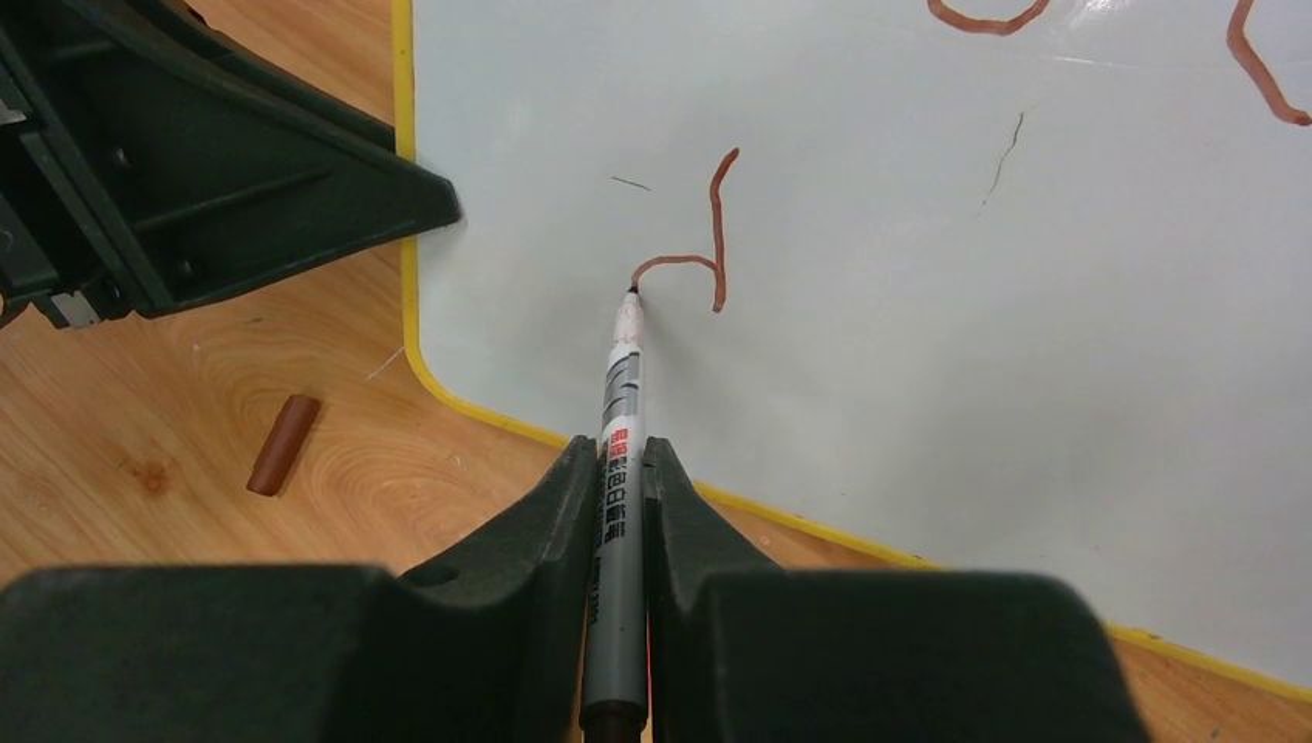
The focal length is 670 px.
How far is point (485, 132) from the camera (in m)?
0.18
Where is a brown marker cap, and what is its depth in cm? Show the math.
Pixel: (297, 414)
Endpoints: (258, 493), (307, 396)
Apparent size = √((307 - 258)² + (493 - 396)²) = 109 px
Physical size ≈ 4.2 cm
Distance = focal length × physical size / apparent size = 670 × 4.2 / 109 = 25.8 cm
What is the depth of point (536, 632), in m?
0.07
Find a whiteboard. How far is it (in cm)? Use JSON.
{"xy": [990, 378], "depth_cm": 18.6}
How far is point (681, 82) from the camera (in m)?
0.16
